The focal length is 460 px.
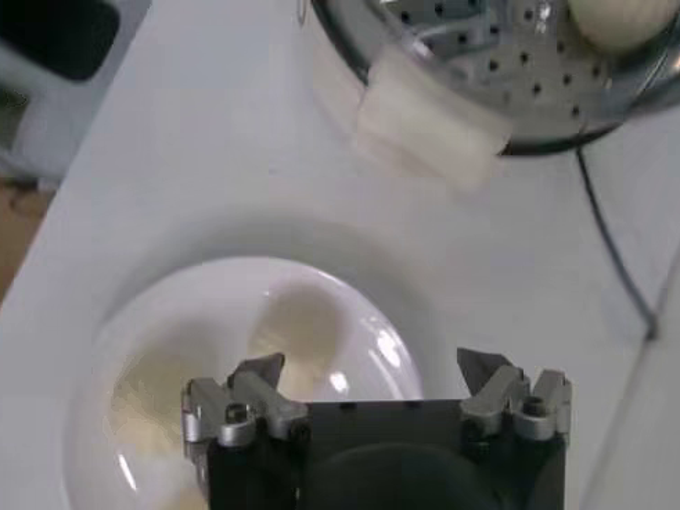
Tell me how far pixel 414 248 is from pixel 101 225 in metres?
0.29

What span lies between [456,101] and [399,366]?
261 millimetres

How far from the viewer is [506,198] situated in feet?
1.52

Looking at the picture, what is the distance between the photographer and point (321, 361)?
0.43 metres

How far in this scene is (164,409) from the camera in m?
0.41

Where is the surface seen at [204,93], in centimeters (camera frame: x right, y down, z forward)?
(-12.4, -14.8, 42.7)

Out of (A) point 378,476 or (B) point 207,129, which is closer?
(A) point 378,476

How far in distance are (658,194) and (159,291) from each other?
0.52 meters

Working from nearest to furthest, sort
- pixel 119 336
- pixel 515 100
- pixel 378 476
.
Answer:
pixel 378 476, pixel 515 100, pixel 119 336

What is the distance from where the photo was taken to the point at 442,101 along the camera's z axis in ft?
0.79

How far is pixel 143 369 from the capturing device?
403 mm

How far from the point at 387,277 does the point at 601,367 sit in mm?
254

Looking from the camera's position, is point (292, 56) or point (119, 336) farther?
point (292, 56)

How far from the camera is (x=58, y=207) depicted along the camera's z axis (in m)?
0.41

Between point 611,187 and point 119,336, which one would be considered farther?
point 611,187

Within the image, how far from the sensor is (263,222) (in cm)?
43.1

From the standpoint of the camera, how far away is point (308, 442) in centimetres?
14.7

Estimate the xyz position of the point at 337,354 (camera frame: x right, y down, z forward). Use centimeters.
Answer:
(-0.2, 9.3, 42.7)

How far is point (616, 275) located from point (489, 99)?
1.125 ft

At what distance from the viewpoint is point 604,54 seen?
1.037 feet

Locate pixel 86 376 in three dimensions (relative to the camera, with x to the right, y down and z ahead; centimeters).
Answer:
(-21.1, 10.1, 38.5)

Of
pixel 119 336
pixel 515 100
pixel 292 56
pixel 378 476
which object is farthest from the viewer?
pixel 292 56

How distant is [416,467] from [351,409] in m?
0.04
